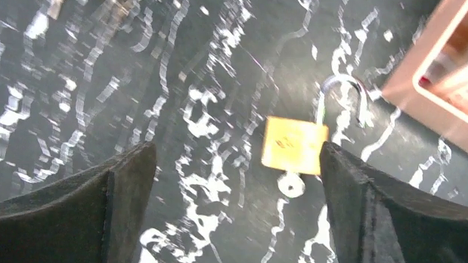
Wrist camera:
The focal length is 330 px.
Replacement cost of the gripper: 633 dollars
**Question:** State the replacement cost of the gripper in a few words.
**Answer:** 633 dollars

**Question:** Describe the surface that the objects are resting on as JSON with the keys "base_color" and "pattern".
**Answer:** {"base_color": "dark grey", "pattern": "purple and white floral"}

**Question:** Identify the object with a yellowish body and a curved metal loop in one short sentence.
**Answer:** It is a padlock with its shackle open.

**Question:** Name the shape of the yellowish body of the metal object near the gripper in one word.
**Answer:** Square

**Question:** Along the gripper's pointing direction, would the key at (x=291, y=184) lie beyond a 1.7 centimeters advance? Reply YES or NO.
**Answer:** YES

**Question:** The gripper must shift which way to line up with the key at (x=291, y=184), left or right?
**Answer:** right

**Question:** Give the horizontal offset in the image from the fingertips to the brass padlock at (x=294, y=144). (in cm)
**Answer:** right: 4.0 centimeters

